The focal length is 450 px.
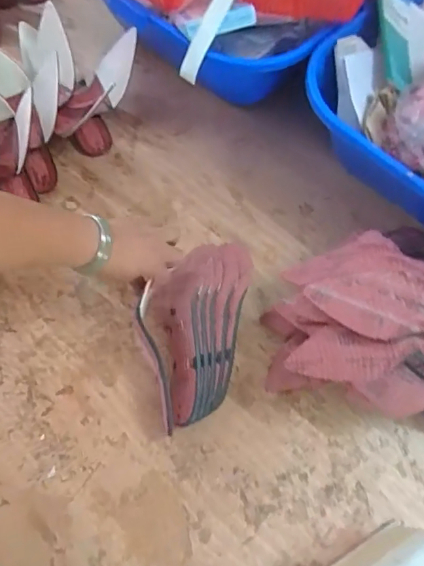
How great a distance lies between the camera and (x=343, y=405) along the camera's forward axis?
605 millimetres

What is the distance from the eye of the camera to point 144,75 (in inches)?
33.32

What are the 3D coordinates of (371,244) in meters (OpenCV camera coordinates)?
(0.213, -0.051, 0.592)

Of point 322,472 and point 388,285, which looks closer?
point 388,285

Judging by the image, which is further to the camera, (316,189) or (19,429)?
(316,189)

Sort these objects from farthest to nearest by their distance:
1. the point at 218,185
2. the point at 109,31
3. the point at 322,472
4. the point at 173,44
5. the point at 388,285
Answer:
1. the point at 109,31
2. the point at 218,185
3. the point at 173,44
4. the point at 322,472
5. the point at 388,285

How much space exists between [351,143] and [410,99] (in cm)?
9.4

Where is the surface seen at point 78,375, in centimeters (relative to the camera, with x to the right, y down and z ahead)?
(-17.8, 12.4, 61.3)

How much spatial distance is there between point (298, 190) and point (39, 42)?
1.639 ft

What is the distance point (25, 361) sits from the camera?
0.622m

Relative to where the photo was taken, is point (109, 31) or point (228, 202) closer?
point (228, 202)

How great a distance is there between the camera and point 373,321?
1.605ft

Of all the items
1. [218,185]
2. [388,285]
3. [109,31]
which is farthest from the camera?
[109,31]

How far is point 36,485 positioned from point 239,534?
253 mm

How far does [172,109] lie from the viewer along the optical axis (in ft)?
2.734

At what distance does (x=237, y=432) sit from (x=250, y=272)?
21.4 cm

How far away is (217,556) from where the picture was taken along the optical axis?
531 millimetres

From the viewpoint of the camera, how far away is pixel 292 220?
733 mm

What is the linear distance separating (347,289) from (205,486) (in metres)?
0.296

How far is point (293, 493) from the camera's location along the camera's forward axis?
0.560 m

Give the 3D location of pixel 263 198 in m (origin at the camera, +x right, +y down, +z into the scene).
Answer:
(0.087, -0.141, 0.751)

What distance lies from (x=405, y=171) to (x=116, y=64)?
52.1 cm

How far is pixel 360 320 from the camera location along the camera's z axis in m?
0.495
